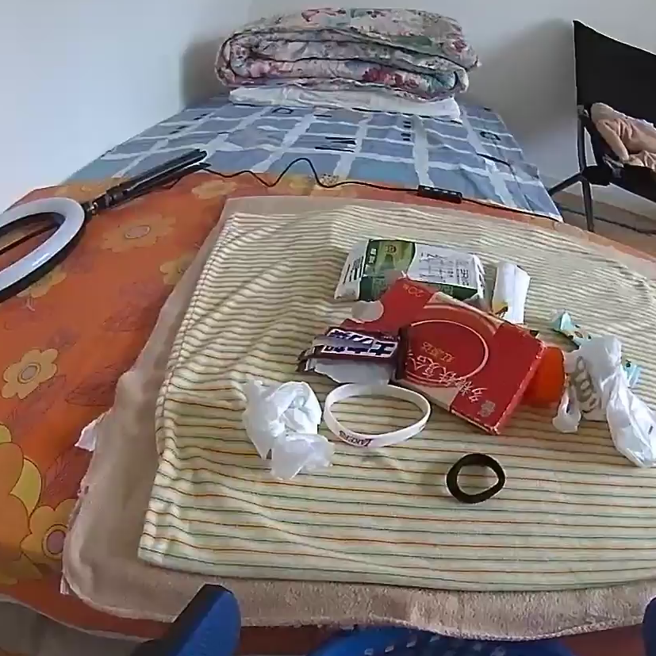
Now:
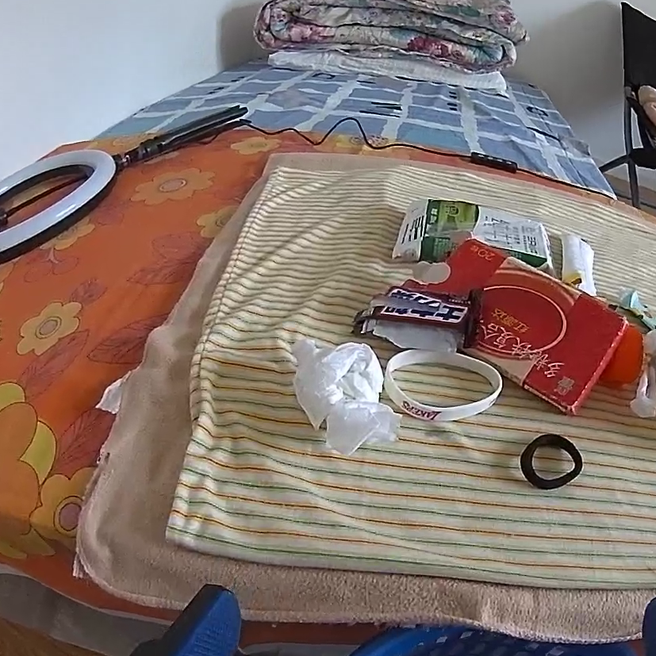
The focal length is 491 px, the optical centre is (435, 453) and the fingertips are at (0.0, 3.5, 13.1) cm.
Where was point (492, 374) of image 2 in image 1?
[421, 402]
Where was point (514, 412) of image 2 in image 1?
[442, 435]
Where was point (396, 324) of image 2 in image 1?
[334, 361]
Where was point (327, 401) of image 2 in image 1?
[271, 435]
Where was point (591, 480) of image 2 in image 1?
[516, 493]
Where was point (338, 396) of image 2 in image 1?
[280, 429]
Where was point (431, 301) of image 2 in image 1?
[364, 339]
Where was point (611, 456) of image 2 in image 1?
[536, 470]
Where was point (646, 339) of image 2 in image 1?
[566, 360]
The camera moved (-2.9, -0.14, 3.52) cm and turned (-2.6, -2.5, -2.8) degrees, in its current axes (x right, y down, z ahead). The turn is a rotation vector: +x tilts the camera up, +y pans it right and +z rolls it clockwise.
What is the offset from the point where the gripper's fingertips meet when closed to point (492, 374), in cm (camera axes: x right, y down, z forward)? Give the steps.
Match in image 1: (421, 402)
Lens distortion: small
Without the rotation = (421, 402) rotated by (2.6, 2.5, 2.8) degrees = (445, 379)
Shift in x = 445 - 492 = -47 px
Pixels from centre = 445 - 435 = 10 px
Depth = (focal length × move right - pixels from centre × move ahead) / shift = (491 × (-2.9) - 10 × 3.52) / (-47) = (-1423.9 - 35.2) / (-47) = -1459.1 / (-47) = 31.0 cm
Right of the camera = (x - centre x) × depth / focal length = (492 - 435) × 31.0 / 491 = 3.6 cm
Down from the camera = (y - centre y) × depth / focal length = (374 - 453) × 31.0 / 491 = -5.0 cm
From the fingertips = (right, down, depth) - fingertips = (3.6, -5.0, 31.0) - (0.0, 3.5, 13.1) = (3.6, -8.5, 17.9) cm
Would closing now pinch that exact spot? no
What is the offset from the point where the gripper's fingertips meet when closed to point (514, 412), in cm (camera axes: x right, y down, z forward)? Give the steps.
Match in image 1: (442, 435)
Lens distortion: small
Without the rotation = (442, 435) rotated by (2.6, 2.5, 2.8) degrees = (465, 413)
Shift in x = 465 - 514 = -49 px
Pixels from centre = 465 - 435 = 30 px
Depth = (focal length × move right - pixels from centre × move ahead) / shift = (491 × (-2.9) - 30 × 3.52) / (-49) = (-1423.9 - 105.6) / (-49) = -1529.5 / (-49) = 31.2 cm
Right of the camera = (x - centre x) × depth / focal length = (514 - 435) × 31.2 / 491 = 5.0 cm
Down from the camera = (y - centre y) × depth / focal length = (412 - 453) × 31.2 / 491 = -2.6 cm
From the fingertips = (right, down, depth) - fingertips = (5.0, -2.6, 31.2) - (0.0, 3.5, 13.1) = (5.0, -6.1, 18.1) cm
Would closing now pinch that exact spot? no
